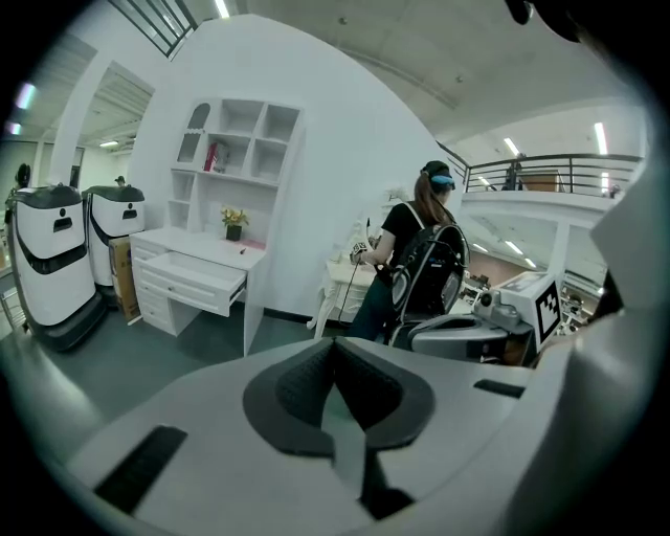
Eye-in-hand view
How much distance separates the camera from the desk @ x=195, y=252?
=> About 78.4 centimeters.
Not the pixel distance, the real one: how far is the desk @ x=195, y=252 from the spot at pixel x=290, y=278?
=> About 89.8 centimeters.
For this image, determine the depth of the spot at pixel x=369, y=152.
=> About 129.2 centimeters.
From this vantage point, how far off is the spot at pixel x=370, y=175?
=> About 136.5 centimeters.
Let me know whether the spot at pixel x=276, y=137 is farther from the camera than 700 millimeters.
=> Yes.
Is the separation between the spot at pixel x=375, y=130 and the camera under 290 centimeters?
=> Yes.
